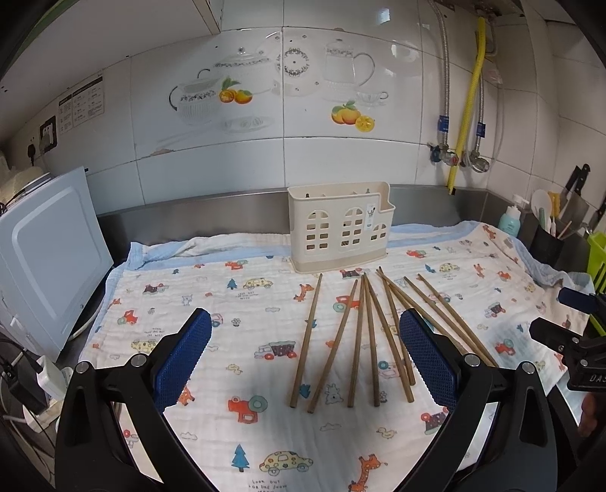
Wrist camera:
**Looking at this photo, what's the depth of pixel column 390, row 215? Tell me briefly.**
About 41.2 centimetres.

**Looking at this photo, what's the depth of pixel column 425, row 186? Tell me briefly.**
About 53.5 centimetres.

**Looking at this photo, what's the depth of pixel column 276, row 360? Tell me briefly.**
About 26.3 centimetres.

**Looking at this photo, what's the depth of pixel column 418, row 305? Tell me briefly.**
About 32.9 centimetres.

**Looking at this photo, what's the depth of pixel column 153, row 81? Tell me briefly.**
About 30.9 centimetres.

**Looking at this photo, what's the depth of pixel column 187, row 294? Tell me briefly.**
About 35.9 centimetres.

